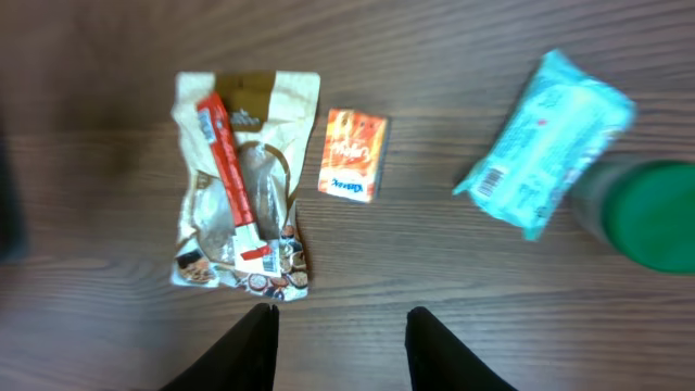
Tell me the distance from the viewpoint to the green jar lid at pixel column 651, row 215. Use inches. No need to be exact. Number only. 8
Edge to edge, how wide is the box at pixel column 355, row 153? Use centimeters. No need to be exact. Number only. 5
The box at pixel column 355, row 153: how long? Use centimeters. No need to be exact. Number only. 8
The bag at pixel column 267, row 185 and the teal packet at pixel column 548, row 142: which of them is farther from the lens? bag
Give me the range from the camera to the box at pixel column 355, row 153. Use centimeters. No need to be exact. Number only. 31
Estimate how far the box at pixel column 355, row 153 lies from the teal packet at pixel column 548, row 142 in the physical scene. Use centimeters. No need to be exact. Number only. 15
